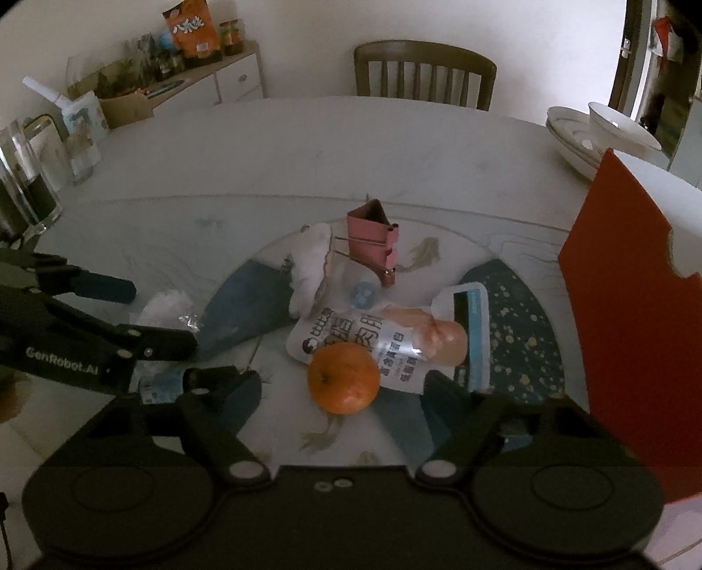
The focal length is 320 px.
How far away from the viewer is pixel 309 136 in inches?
14.68

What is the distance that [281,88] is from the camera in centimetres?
102.4

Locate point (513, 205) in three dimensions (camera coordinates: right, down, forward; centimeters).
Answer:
(16.2, -9.0, 27.4)

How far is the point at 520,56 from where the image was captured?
730 millimetres

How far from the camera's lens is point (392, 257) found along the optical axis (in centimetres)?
20.4

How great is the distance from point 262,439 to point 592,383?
202 mm

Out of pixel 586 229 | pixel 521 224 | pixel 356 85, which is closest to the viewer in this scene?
pixel 586 229

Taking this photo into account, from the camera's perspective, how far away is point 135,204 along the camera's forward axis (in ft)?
1.05

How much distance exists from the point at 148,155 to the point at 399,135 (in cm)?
37.7

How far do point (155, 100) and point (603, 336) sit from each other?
0.87 meters

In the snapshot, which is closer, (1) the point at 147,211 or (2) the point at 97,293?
(2) the point at 97,293

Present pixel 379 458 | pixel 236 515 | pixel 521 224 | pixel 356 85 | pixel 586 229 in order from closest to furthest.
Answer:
pixel 236 515, pixel 379 458, pixel 586 229, pixel 521 224, pixel 356 85

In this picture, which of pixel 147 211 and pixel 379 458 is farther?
pixel 147 211

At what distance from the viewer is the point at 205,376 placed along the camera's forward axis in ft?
0.54

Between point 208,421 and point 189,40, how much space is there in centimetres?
116.8

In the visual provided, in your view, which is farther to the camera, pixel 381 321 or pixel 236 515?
pixel 381 321

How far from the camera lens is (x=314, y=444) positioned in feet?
0.52

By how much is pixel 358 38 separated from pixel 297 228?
98.8cm

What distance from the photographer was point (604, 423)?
0.439 ft

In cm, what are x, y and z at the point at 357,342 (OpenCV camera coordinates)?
(0.7, 2.3, 17.9)

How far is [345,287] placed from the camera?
7.83 inches

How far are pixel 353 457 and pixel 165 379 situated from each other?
11.0cm

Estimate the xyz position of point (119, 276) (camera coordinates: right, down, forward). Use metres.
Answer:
(-0.204, -0.022, 0.248)
